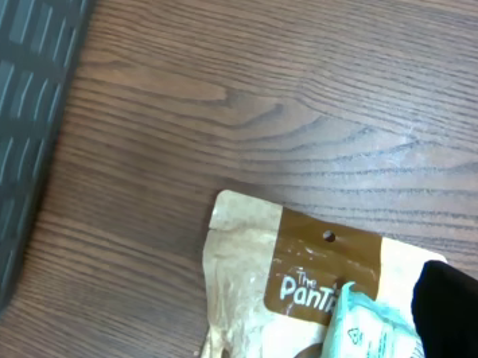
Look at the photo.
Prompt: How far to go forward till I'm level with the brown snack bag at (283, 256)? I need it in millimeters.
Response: 138 millimeters

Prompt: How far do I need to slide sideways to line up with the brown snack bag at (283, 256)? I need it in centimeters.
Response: 5.4 centimeters to the right

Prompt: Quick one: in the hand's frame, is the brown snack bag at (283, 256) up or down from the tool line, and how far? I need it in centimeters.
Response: 11.9 centimeters down

